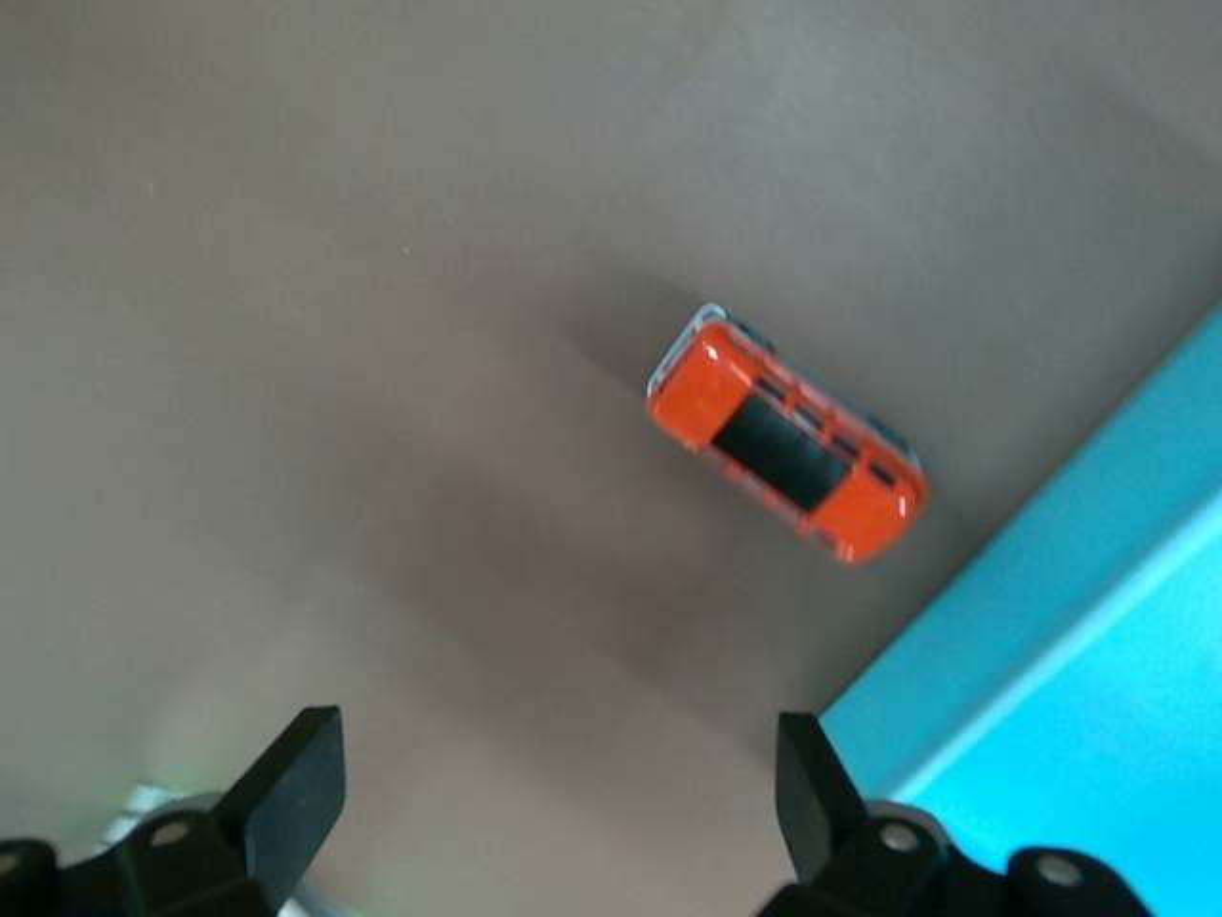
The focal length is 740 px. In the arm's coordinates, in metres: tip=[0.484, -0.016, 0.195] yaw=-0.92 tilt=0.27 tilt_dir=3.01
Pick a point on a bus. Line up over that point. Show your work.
Bus: pixel (787, 436)
Going straight down, the gripper lands at: (668, 461)
Gap right in the picture ≈ 0.052 m
Gap up in the picture ≈ 0.030 m
Picture right, in the arm's axes = (cos(yaw), sin(yaw)) = (cos(-0.92), sin(-0.92)) = (0.606, -0.796)
Picture up, in the arm's axes = (-sin(yaw), cos(yaw)) = (0.796, 0.606)
Move = gap right × picture right + gap up × picture up = 0.052 × (0.606, -0.796) + 0.030 × (0.796, 0.606) = (0.055, -0.023) m
New position = tip + move = (0.484, -0.016) + (0.055, -0.023) = (0.539, -0.039) m
Length of the move = √(0.055² + (-0.023)²) = 0.060 m
Lined up before the move (within 0.02 m)? 0.060 ≥ 0.02, so no
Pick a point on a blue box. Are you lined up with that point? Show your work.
Blue box: pixel (1089, 669)
Going straight down, the gripper lands at: (668, 461)
Gap right in the picture ≈ 0.201 m
Gap up in the picture ≈ -0.094 m
Picture right, in the arm's axes = (cos(yaw), sin(yaw)) = (cos(-0.92), sin(-0.92)) = (0.606, -0.796)
Picture up, in the arm's axes = (-sin(yaw), cos(yaw)) = (0.796, 0.606)
Move = gap right × picture right + gap up × picture up = 0.201 × (0.606, -0.796) + (-0.094) × (0.796, 0.606) = (0.047, -0.217) m
New position = tip + move = (0.484, -0.016) + (0.047, -0.217) = (0.531, -0.233) m
Length of the move = √(0.047² + (-0.217)²) = 0.222 m
Lined up (within 0.02 m)? 0.222 ≥ 0.02, so no
